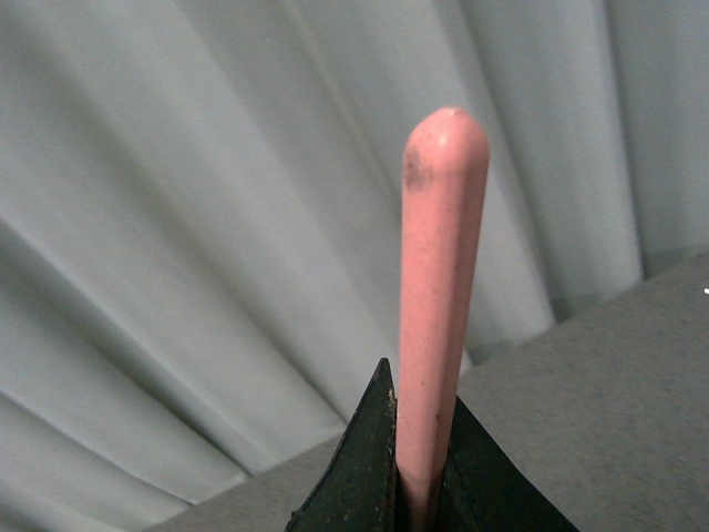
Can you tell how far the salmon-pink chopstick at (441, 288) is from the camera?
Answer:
5.8 cm from the camera.
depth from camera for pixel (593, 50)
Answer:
36.2 cm, roughly.
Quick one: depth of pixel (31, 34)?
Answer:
The depth is 28.4 cm.
